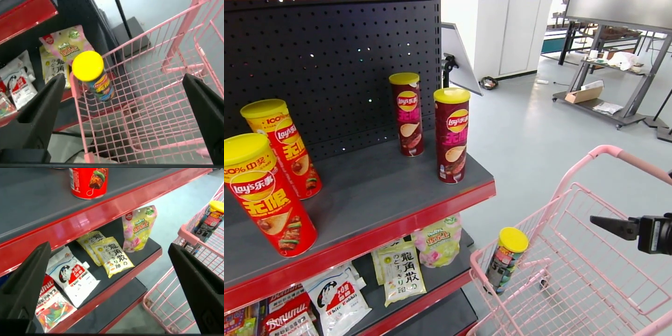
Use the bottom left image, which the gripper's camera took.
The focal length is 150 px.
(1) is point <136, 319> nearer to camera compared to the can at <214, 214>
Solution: Nope
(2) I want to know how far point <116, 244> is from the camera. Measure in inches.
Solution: Maybe 29.5 inches.
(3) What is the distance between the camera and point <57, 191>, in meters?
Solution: Approximately 0.278 meters.
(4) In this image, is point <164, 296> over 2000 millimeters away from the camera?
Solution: Nope
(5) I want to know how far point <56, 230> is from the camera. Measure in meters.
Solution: Roughly 0.231 meters from the viewpoint.
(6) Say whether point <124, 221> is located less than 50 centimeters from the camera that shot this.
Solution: Nope
